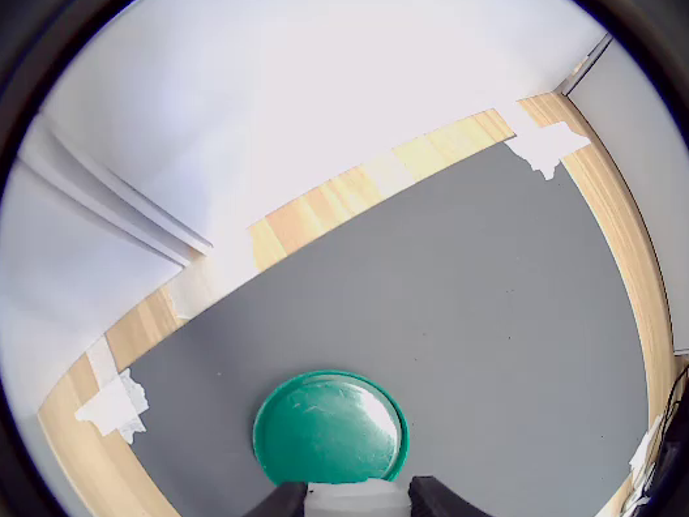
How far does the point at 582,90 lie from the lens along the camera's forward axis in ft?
0.74

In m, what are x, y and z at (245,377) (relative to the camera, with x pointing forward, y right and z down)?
(0.191, -0.055, 0.065)

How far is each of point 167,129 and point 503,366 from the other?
0.696ft

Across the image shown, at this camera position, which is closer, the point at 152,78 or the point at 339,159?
the point at 152,78

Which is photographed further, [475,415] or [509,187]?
[509,187]

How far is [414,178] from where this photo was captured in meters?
0.22

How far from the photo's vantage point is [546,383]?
195mm

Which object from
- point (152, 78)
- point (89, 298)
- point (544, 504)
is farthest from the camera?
point (544, 504)

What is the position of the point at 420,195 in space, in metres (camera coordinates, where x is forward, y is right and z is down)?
(0.221, 0.046, -0.039)

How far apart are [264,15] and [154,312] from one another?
188 millimetres

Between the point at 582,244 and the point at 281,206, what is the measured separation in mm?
217

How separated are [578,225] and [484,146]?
9.6 cm

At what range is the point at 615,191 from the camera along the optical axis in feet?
0.78

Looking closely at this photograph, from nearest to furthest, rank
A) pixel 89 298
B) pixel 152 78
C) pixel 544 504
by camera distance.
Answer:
1. pixel 152 78
2. pixel 89 298
3. pixel 544 504

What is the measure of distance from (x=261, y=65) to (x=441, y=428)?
0.663 ft

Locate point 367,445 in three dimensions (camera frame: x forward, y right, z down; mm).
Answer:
(182, 12, 102)

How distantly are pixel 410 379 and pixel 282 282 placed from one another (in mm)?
89

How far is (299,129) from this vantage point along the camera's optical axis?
0.15 m

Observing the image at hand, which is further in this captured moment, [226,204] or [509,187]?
[509,187]

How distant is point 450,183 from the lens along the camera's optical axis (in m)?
0.22

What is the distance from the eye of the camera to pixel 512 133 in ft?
0.78

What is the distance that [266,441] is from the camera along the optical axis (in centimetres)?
17.9

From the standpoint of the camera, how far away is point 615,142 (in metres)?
0.23
